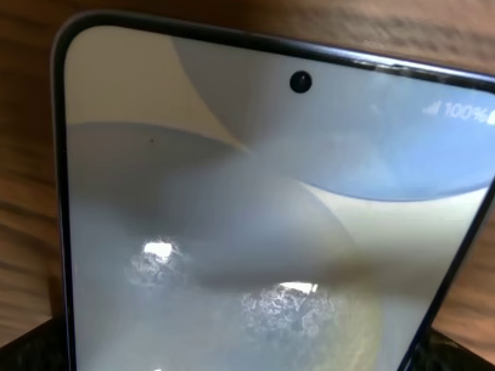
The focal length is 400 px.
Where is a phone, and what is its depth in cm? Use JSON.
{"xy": [282, 168], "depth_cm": 6.9}
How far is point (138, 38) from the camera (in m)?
0.062
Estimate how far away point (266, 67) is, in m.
0.063
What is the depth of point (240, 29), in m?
0.065
